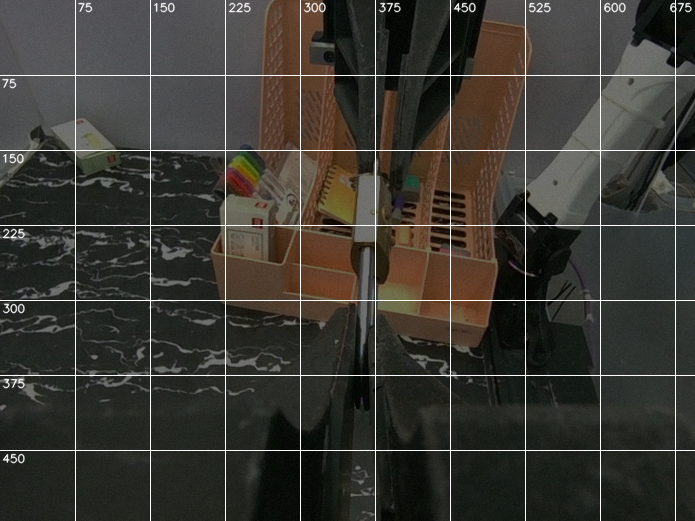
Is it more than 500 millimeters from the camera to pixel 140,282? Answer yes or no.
yes

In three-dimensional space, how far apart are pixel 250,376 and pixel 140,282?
Roughly 202 millimeters.

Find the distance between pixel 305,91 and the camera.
I'd estimate 709 millimeters.

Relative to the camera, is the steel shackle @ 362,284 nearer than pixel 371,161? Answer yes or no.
yes

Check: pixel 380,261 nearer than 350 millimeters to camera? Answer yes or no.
yes

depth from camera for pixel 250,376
Maybe 523 millimeters.

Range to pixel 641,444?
It's 31 millimeters away.

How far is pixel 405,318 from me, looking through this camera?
Its depth is about 557 millimeters.

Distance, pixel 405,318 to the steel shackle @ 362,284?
Looks like 424 millimeters.

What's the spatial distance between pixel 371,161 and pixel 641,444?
Looks like 146 millimeters.

